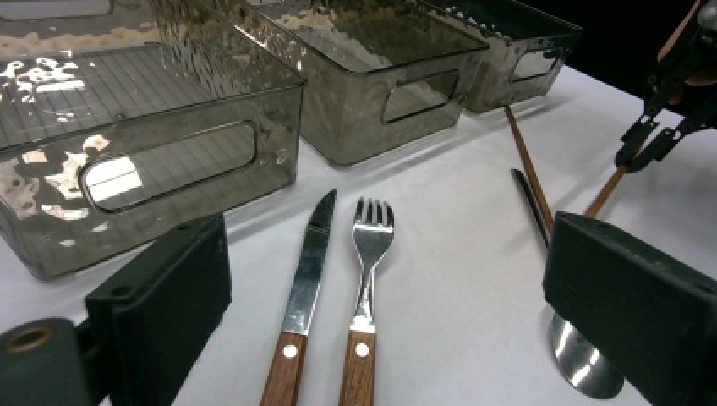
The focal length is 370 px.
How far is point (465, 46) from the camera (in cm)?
32.0
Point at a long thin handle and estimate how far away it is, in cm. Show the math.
Position in the image: (288, 362)
Opposite edges: (271, 367), (301, 374)
Apparent size = √((301 − 271)² + (374 − 367)²) = 31 px
Physical size ≈ 1.3 cm
Distance from the camera = focal length × physical size ÷ apparent size = 370 × 1.3 ÷ 31 = 15.5 cm
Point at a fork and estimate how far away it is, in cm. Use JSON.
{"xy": [372, 220], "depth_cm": 22.9}
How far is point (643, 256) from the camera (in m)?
0.07
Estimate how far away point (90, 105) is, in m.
0.28
